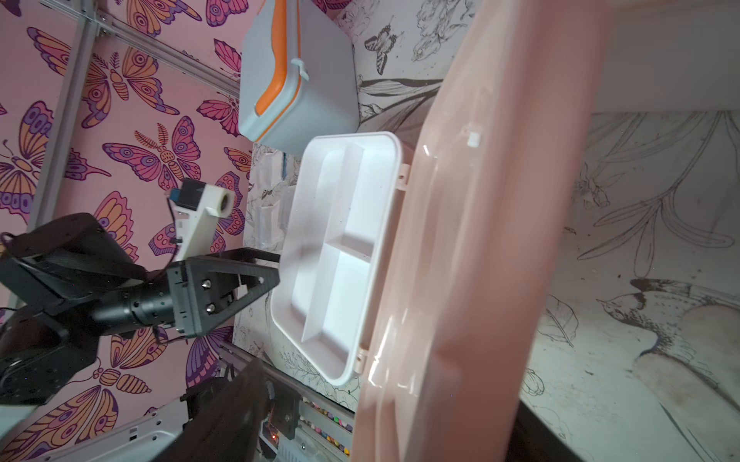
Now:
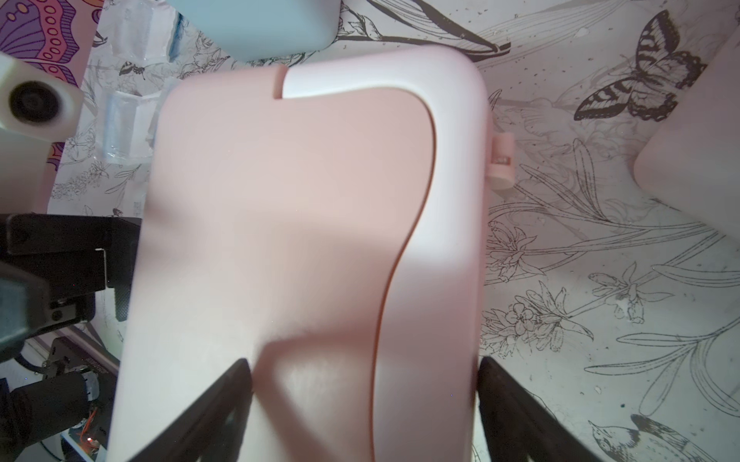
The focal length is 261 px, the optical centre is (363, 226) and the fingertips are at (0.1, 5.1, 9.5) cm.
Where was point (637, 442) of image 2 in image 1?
[645, 303]
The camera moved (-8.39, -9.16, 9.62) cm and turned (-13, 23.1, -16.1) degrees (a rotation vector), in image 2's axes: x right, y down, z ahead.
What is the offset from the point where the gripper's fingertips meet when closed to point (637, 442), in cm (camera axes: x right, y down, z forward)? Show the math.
Match in image 1: (645, 303)
Lens distortion: small
Corrected for the turn = (645, 303) rotated by (13, -23.1, 16.1) degrees = (458, 272)
Parallax in x = 458 - 637 = -179 px
Pixels from centre = 458 - 363 = 95 px
Depth = (focal length · move right - pixels from centre · move ahead) / parallax = (261 · (-8.39) - 95 · 9.62) / (-179) = (-2189.79 - 913.9) / (-179) = -3103.69 / (-179) = 17.3 cm
Right of the camera ≈ 18.3 cm
Down from the camera ≈ 13.4 cm
Offset = (right, down, depth) - fingertips = (18.3, 13.4, 17.3) - (0.1, 5.1, 9.5) = (18.2, 8.3, 7.8) cm
Between the fingers? no
